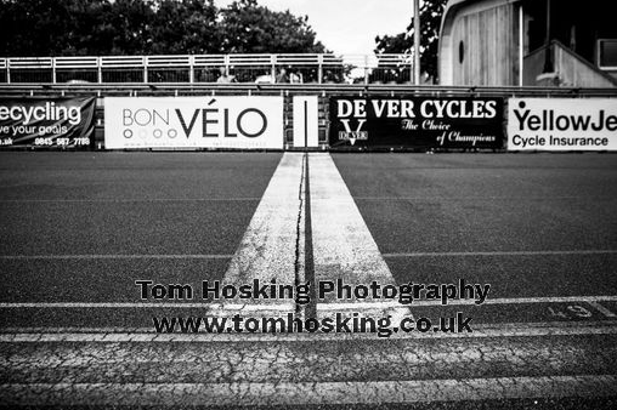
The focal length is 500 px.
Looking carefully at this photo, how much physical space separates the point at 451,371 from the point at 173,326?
1.65m

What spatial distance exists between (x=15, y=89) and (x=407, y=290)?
2088cm

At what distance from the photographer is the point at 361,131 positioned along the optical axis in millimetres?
16159

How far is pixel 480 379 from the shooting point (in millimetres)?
2401

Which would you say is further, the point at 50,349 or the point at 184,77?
the point at 184,77

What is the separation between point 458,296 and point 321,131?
13571mm

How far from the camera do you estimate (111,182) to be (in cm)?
919

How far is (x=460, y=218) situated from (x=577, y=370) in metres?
3.84

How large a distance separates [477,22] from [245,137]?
59.4 feet

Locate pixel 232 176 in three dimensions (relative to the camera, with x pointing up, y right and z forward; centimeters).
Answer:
(57, -152, 998)

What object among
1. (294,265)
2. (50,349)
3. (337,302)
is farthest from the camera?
(294,265)

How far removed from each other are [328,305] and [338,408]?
1233mm

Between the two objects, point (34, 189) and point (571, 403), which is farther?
point (34, 189)

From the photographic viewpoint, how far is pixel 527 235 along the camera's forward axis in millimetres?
5366

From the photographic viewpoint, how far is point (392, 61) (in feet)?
94.0

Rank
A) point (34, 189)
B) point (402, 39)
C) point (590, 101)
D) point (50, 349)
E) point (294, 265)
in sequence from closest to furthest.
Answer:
1. point (50, 349)
2. point (294, 265)
3. point (34, 189)
4. point (590, 101)
5. point (402, 39)

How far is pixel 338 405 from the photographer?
2.18 m

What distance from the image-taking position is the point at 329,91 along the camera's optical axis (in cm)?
2020

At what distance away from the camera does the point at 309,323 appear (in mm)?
3090

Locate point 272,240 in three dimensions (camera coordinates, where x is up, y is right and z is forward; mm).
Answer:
(-365, -365, 5052)

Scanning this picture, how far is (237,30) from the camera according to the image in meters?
59.7

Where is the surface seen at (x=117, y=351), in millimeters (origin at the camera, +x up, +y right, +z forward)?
(-796, -1040, 2694)

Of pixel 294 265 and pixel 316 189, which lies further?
pixel 316 189
